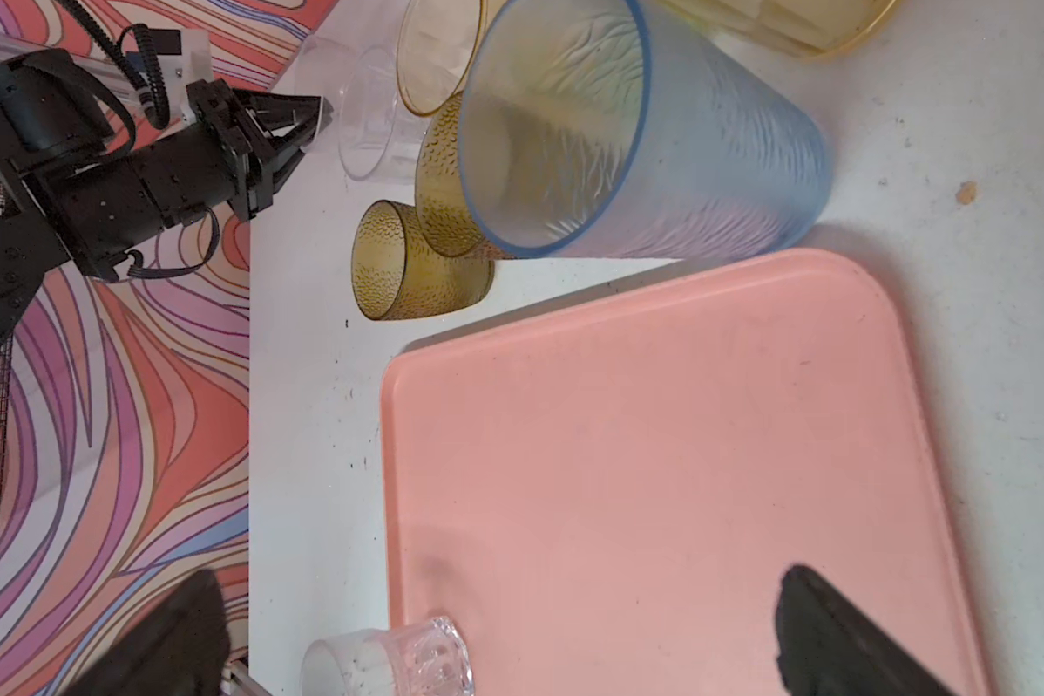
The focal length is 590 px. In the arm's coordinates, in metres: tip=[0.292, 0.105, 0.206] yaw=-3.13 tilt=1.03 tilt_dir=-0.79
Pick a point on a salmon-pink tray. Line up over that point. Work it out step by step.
Salmon-pink tray: pixel (683, 470)
Where the gripper would land: (893, 489)
Error right in the picture ≈ -0.090 m
Error up in the picture ≈ -0.002 m
Picture right, in the arm's axes = (cos(yaw), sin(yaw)) = (cos(-3.13), sin(-3.13)) = (-1.000, -0.012)
Picture up, in the arm's axes = (-sin(yaw), cos(yaw)) = (0.012, -1.000)
Move = error right * picture right + error up * picture up = -0.090 * (-1.000, -0.012) + (-0.002) * (0.012, -1.000) = (0.090, 0.003) m
New position = tip + move = (0.292, 0.105) + (0.090, 0.003) = (0.382, 0.108) m
Length of the move = sqrt(0.090^2 + 0.003^2) = 0.090 m
Lined up already (within 0.02 m)? 0.090 >= 0.02, so no
